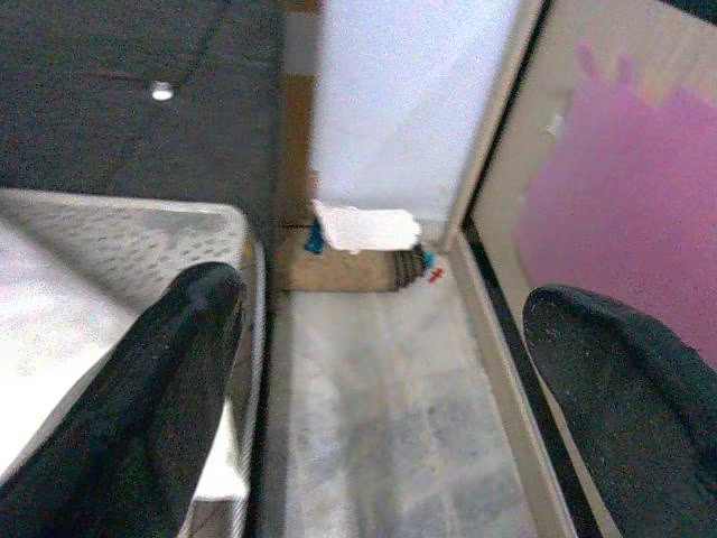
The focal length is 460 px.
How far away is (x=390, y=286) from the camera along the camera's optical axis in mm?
1078

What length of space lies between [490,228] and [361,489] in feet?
2.001

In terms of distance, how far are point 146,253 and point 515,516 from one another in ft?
2.389

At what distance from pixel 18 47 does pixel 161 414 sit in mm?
587

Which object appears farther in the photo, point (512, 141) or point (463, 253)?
point (463, 253)

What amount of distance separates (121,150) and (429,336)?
0.708 m

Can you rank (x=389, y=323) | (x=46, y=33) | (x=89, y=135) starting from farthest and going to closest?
(x=389, y=323)
(x=89, y=135)
(x=46, y=33)

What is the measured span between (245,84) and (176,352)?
1.695ft

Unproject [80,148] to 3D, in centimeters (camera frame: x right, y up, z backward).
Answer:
(-34.5, 14.6, -55.5)

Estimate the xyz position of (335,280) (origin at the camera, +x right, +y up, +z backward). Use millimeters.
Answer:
(-59, -29, -1041)

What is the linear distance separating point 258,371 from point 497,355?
1.862 feet

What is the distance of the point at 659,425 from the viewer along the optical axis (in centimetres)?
6.4

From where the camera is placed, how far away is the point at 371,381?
919 mm

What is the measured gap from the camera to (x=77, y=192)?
0.596 metres

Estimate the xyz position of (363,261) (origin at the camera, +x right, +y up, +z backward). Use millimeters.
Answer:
(5, 14, -1064)

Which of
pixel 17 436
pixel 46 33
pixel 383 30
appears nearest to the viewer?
pixel 17 436

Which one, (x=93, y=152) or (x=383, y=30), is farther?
(x=383, y=30)

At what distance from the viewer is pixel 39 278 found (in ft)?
1.085

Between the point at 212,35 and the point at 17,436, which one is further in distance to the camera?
the point at 212,35

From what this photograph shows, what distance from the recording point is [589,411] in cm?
8.0

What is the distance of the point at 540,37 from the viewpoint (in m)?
0.859

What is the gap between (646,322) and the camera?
7.4 centimetres

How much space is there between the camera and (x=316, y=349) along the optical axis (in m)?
0.950
